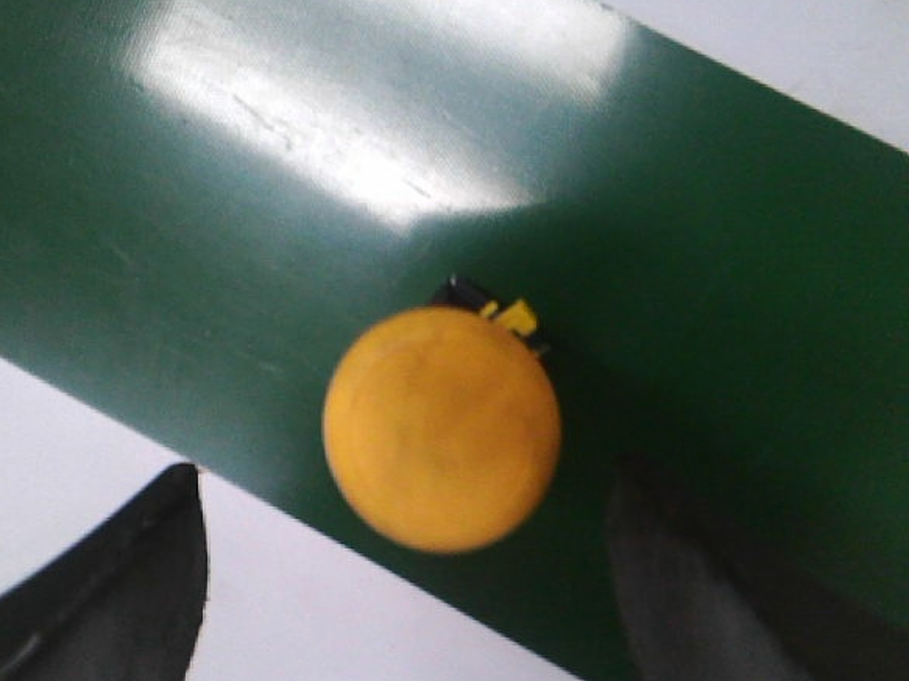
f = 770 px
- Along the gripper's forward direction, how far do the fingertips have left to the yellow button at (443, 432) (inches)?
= 0.4
